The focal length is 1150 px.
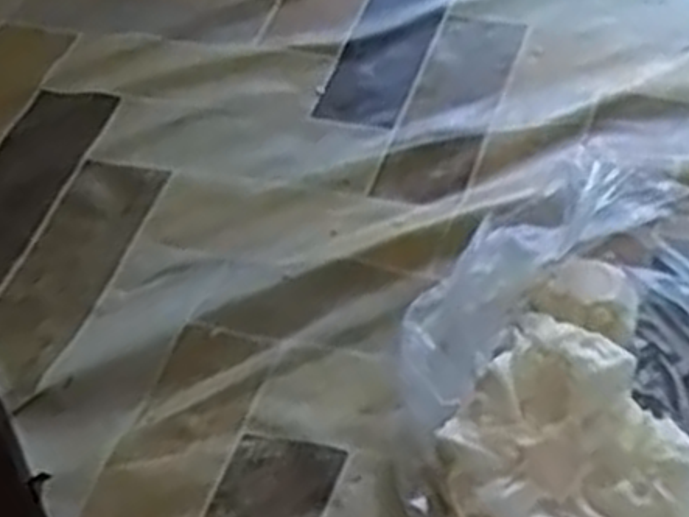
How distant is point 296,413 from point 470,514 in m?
0.107

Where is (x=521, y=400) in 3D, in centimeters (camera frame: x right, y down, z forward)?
(7.8, 6.2, 53.0)

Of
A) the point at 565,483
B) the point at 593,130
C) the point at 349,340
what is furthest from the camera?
the point at 593,130

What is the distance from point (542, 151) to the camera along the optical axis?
676 millimetres

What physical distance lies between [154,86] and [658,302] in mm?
315

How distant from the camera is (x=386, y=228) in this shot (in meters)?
0.640

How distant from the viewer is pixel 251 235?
635 millimetres

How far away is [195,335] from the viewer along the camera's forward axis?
0.588 metres

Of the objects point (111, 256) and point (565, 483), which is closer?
point (565, 483)

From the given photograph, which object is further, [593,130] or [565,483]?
[593,130]

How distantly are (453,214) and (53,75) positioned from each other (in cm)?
26.0

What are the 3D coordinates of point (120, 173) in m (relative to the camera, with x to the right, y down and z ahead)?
(-0.129, -0.049, 0.655)

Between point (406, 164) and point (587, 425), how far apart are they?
20.8 cm

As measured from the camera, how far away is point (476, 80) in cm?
71.2

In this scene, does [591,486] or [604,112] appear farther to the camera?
[604,112]

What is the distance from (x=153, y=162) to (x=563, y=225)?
0.232 meters

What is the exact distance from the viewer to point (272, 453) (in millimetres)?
568

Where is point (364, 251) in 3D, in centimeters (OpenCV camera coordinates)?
(1.0, -0.4, 63.1)

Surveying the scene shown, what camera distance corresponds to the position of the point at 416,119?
691mm

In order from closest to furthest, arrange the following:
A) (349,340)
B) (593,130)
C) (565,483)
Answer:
(565,483) < (349,340) < (593,130)

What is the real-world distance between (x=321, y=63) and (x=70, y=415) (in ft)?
0.913

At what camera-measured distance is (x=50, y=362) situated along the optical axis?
579 mm

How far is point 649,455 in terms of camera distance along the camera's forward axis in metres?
0.517
